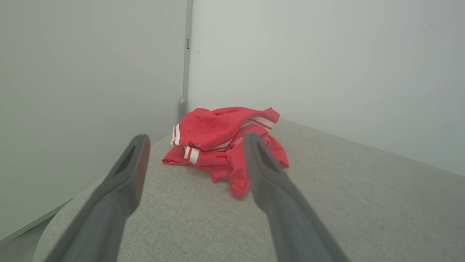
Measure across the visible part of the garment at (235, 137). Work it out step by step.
Actual size ~ 12.1 cm
Edge pixels: (214, 182), (249, 108)
Apparent size = sqrt((249 - 214)**2 + (182 - 108)**2) = 82 px
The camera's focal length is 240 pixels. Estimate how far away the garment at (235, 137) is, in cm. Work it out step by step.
Distance = focal length * actual size / apparent size = 240 * 12.1 / 82 = 35.4 cm
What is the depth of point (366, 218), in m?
0.289
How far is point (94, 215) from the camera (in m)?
0.068
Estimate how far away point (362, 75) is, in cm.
60.9
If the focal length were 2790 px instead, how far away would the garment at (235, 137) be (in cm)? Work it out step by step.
Distance = focal length * actual size / apparent size = 2790 * 12.1 / 82 = 411.7 cm
